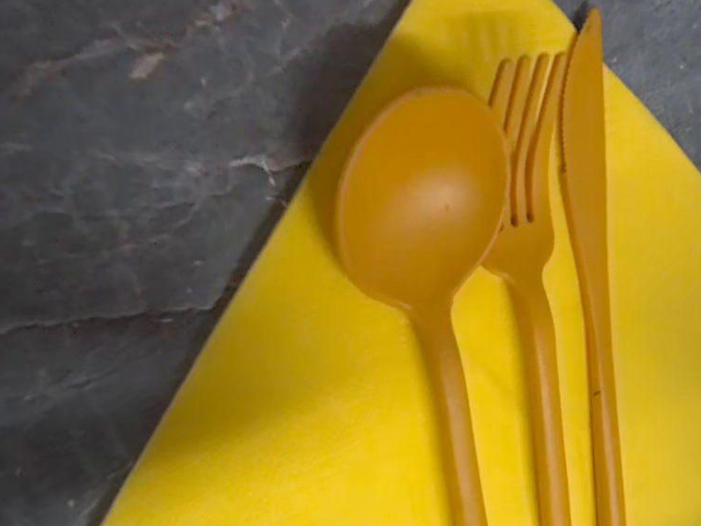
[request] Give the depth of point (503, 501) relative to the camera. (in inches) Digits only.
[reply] 6.2
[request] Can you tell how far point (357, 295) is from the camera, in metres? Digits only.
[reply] 0.138
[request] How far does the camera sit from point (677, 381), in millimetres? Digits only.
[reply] 177
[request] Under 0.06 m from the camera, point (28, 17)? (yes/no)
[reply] No
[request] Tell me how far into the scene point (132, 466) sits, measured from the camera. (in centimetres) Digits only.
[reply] 12.7
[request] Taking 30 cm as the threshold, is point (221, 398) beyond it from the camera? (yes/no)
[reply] No
